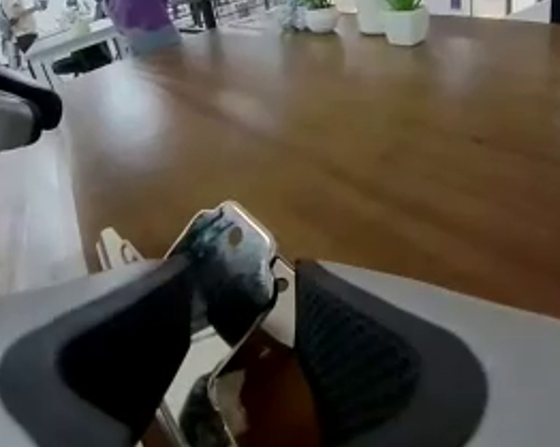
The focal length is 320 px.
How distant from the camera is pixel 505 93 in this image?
0.24 meters

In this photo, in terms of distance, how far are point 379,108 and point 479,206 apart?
136 millimetres

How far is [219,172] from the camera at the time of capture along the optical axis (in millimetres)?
242

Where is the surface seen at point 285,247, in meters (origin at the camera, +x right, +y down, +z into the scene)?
(0.003, 0.013, 0.179)

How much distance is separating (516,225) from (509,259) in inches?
0.89

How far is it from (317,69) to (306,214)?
0.812 ft

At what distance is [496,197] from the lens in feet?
0.56

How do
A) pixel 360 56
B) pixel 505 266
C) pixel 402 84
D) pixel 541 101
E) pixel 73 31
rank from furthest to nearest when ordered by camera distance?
pixel 73 31 → pixel 360 56 → pixel 402 84 → pixel 541 101 → pixel 505 266

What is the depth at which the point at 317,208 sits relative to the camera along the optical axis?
0.20 meters

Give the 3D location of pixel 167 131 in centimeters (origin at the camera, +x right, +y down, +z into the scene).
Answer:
(-11.5, -9.0, 31.1)

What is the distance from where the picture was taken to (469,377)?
5.8cm

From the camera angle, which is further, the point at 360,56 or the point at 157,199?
the point at 360,56

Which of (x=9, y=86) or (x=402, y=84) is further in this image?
(x=402, y=84)

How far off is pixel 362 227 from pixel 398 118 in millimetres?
120

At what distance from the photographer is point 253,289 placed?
0.389ft

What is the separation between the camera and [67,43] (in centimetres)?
143.0

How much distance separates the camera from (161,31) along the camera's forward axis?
1223mm

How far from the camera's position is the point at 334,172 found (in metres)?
0.22

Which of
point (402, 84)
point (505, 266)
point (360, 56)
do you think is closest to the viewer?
point (505, 266)

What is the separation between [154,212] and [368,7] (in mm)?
414

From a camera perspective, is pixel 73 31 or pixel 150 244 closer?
pixel 150 244

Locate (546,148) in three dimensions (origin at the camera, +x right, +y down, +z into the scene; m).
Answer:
(0.177, -0.036, 0.184)

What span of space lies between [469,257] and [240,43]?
552 mm
